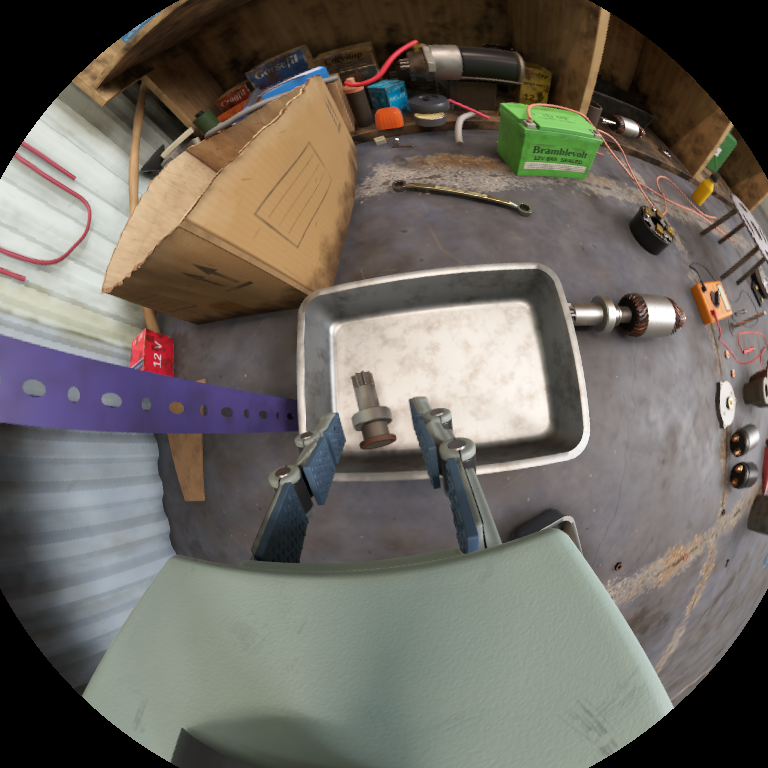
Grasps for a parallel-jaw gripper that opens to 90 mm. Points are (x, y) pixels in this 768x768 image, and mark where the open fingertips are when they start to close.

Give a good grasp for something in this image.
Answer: [[722, 376], [725, 430]]

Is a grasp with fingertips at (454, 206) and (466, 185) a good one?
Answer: Yes

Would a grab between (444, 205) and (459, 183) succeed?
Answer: Yes

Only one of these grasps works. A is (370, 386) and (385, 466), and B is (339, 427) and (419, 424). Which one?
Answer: B

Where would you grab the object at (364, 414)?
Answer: [[350, 434], [406, 418]]

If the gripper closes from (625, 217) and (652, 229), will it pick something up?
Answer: Yes

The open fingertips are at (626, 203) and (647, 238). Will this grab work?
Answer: No

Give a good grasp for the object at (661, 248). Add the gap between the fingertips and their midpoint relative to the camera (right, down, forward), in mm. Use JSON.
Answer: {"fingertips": [[630, 212], [662, 256]], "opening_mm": 86, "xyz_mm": [410, -235, 209]}

